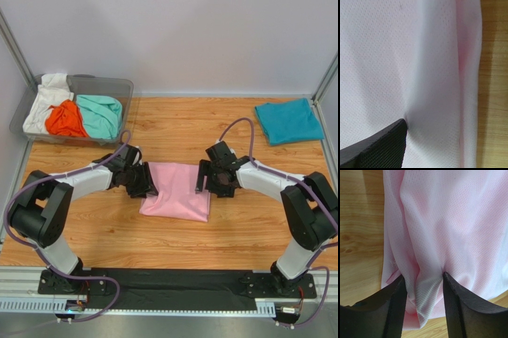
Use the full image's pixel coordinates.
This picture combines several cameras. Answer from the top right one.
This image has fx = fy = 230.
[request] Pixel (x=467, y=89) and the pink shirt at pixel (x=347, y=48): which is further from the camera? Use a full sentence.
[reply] Out of pixel (x=467, y=89) and the pink shirt at pixel (x=347, y=48), the one further from the camera is the pink shirt at pixel (x=347, y=48).
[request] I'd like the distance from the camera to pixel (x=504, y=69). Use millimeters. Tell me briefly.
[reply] Pixel (x=504, y=69) lies at roughly 131 mm from the camera.
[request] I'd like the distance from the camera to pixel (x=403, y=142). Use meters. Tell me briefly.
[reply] Pixel (x=403, y=142) lies at roughly 0.143 m from the camera.
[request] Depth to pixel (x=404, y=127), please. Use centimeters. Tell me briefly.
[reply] Pixel (x=404, y=127) appears at a camera distance of 14.6 cm.
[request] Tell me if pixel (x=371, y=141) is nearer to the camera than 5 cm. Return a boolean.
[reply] false
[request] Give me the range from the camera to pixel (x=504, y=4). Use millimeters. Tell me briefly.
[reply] From the lens, pixel (x=504, y=4) is about 116 mm away.
